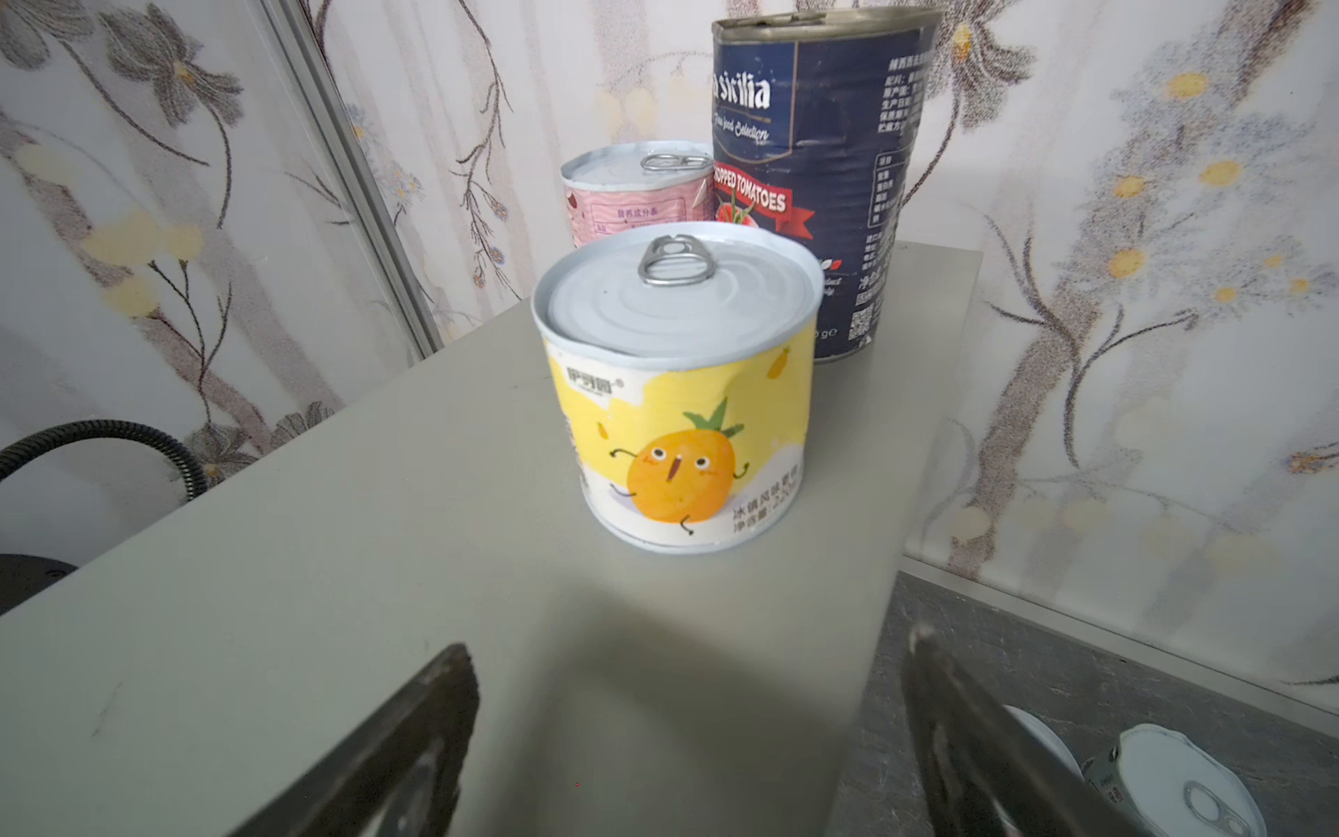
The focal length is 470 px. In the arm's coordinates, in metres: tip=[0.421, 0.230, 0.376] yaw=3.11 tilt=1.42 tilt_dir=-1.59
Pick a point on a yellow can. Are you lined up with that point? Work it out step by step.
Yellow can: pixel (681, 405)
Spot straight below the gripper: (688, 711)
Offset right in the picture ≈ 0.003 m
Offset up in the picture ≈ 0.035 m
Picture right, in the arm's axes = (cos(yaw), sin(yaw)) = (cos(3.11), sin(3.11)) = (-1.000, 0.032)
Picture up, in the arm's axes = (-sin(yaw), cos(yaw)) = (-0.032, -1.000)
Move = offset right · picture right + offset up · picture up = 0.003 · (-1.000, 0.032) + 0.035 · (-0.032, -1.000) = (-0.004, -0.035) m
Goal = tip + move = (0.421, 0.230) + (-0.004, -0.035) = (0.417, 0.195) m
Length of the move = √((-0.004)² + (-0.035)²) = 0.035 m
Lined up (within 0.02 m)? 0.035 ≥ 0.02, so no
